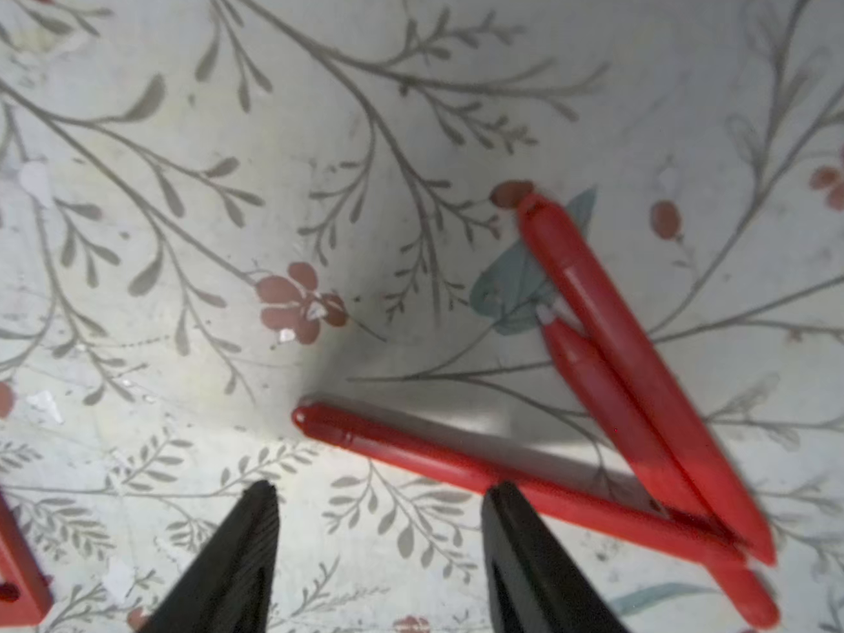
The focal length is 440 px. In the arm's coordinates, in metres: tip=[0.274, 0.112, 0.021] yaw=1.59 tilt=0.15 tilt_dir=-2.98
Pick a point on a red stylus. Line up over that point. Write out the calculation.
Red stylus: at (558, 248)
Where the gripper would land: (391, 466)
Gap right in the image: about 0.032 m
Gap up in the image: about 0.053 m
Image right, in the arm's axes = (cos(yaw), sin(yaw)) = (cos(1.59), sin(1.59)) = (-0.019, 1.000)
Image up, in the arm's axes = (-sin(yaw), cos(yaw)) = (-1.000, -0.019)
Move = gap right * image right + gap up * image up = 0.032 * (-0.019, 1.000) + 0.053 * (-1.000, -0.019) = (-0.054, 0.031) m
New position = tip + move = (0.274, 0.112) + (-0.054, 0.031) = (0.220, 0.143) m
Length of the move = sqrt((-0.054)^2 + 0.031^2) = 0.062 m
Lined up before the move (within 0.02 m)? 0.062 >= 0.02, so no
